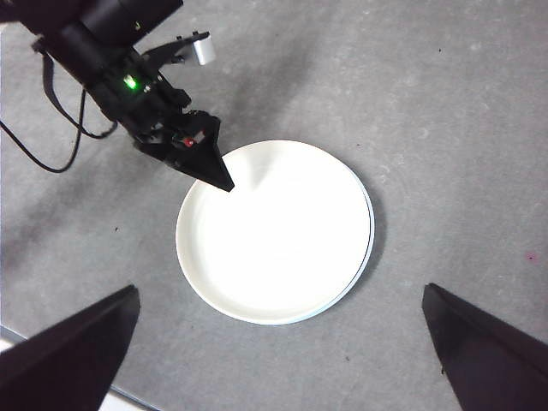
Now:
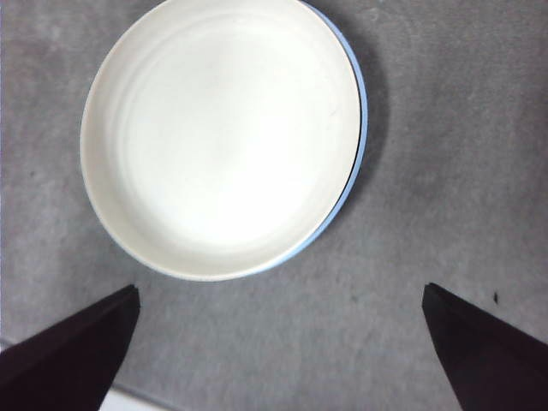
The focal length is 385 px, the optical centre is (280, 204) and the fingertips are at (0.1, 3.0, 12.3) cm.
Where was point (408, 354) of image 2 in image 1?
[380, 403]
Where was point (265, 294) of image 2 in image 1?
[282, 346]
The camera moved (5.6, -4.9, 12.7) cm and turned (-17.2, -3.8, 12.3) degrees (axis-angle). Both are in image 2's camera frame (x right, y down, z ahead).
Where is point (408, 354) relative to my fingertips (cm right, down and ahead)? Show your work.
Same point in image 1: (380, 403)
Lens distortion: small
Without the rotation = (380, 403) rotated by (17.2, 3.8, -12.3) degrees = (423, 250)
Shift in y = 250 - 354 = -104 px
Pixels from centre = 250 - 204 = 46 px
Depth = (focal length · move down - pixels from centre · move ahead) / shift = (385 · (-4.9) - 46 · 12.7) / (-104) = (-1886.5 - 584.2) / (-104) = -2470.7 / (-104) = 23.8 cm
Right of the camera = (x - centre x) · depth / focal length = (408 - 280) · 23.8 / 385 = 7.9 cm
Down from the camera = (y - centre y) · depth / focal length = (354 - 204) · 23.8 / 385 = 9.3 cm
Offset = (right, down, depth) - fingertips = (7.9, 9.3, 23.8) - (0.1, 3.0, 12.3) = (7.8, 6.3, 11.5) cm
Between the fingers? no
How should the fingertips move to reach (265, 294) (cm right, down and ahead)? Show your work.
Same point in image 1: (282, 346)
Lens distortion: small
Without the rotation = (282, 346) rotated by (17.2, 3.8, -12.3) degrees = (323, 220)
Shift in y = 220 - 294 = -74 px
Pixels from centre = 220 - 204 = 16 px
Depth = (focal length · move down - pixels from centre · move ahead) / shift = (385 · (-4.9) - 16 · 12.7) / (-74) = (-1886.5 - 203.2) / (-74) = -2089.7 / (-74) = 28.2 cm
Right of the camera = (x - centre x) · depth / focal length = (265 - 280) · 28.2 / 385 = -1.1 cm
Down from the camera = (y - centre y) · depth / focal length = (294 - 204) · 28.2 / 385 = 6.6 cm
Offset = (right, down, depth) - fingertips = (-1.1, 6.6, 28.2) - (0.1, 3.0, 12.3) = (-1.2, 3.6, 15.9) cm
Between the fingers? no
